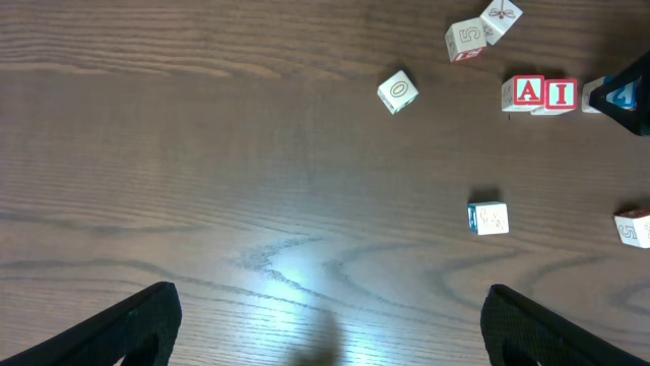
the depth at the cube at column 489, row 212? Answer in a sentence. The estimated depth of the cube at column 489, row 212 from the camera is 333 mm.
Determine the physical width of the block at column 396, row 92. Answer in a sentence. The block at column 396, row 92 is roughly 33 mm across.
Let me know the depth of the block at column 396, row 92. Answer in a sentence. Relative to the camera, the block at column 396, row 92 sits at a depth of 340 mm.
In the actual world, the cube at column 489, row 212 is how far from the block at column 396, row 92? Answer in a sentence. The actual distance between the cube at column 489, row 212 and the block at column 396, row 92 is close to 155 mm.
